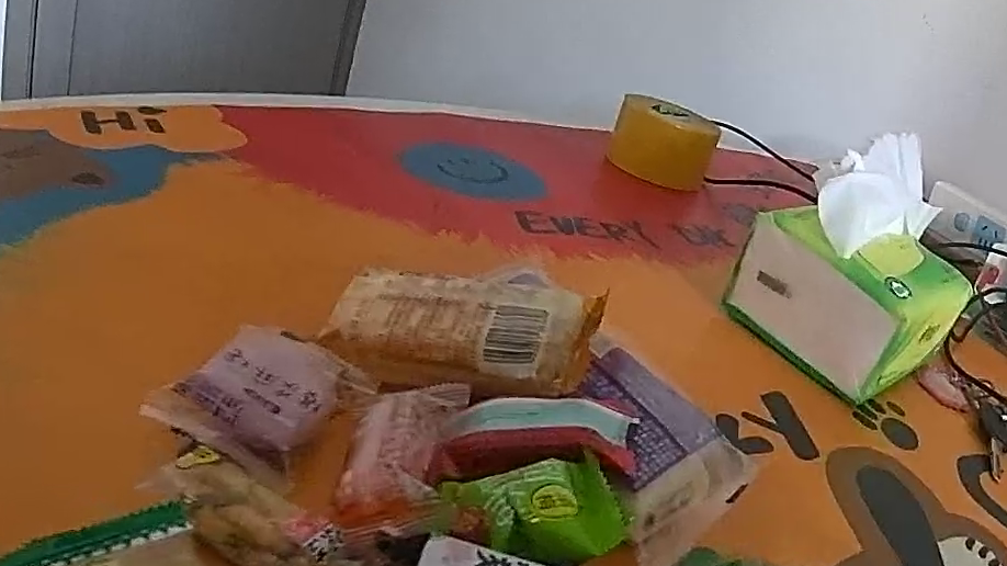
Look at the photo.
If the long orange biscuit pack at (459, 324) tows the purple pack at (256, 400) behind it, which way is the pair heading in the image, right or left?
A) right
B) left
Answer: A
To shift the view from the bright green pouch toward the purple pack at (256, 400), should the camera pan right or left?
A) right
B) left
Answer: B
